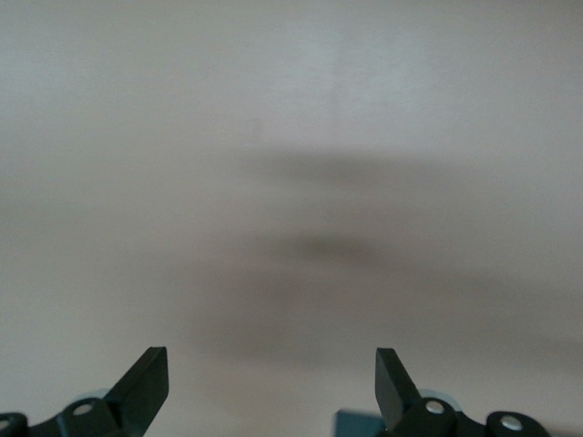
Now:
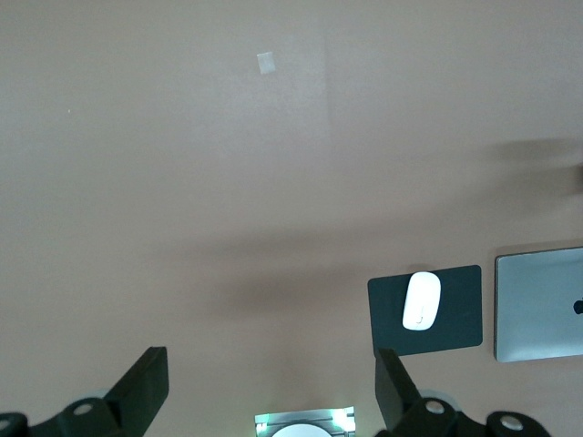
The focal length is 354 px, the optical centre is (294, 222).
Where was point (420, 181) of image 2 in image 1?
[424, 324]
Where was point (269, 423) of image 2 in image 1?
out of view
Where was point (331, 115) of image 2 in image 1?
[320, 218]
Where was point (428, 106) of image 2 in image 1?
[459, 234]
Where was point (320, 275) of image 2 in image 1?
[274, 394]
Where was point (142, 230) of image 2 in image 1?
[76, 296]
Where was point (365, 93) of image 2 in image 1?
[373, 200]
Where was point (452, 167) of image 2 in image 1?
[473, 316]
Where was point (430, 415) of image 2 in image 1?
on the gripper
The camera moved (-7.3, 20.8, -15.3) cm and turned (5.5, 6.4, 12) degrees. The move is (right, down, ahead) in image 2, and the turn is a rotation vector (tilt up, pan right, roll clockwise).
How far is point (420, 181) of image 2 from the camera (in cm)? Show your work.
Same point in image 1: (424, 324)
Lens distortion: small
Without the rotation = (424, 324) rotated by (-5.5, -6.4, -12) degrees = (405, 332)
Disparity in y = 332 - 181 = 151 px
Pixels from centre = 332 - 222 = 110 px
Depth = (focal length * move down - pixels from centre * move ahead) / disparity = (354 * 20.8 - 110 * (-15.3)) / 151 = (7363.2 - (-1683)) / 151 = 9046.2 / 151 = 59.9 cm
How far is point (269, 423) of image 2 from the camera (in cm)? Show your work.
Same point in image 1: out of view, so can't triangulate
Depth by eye ≈ 69.8 cm
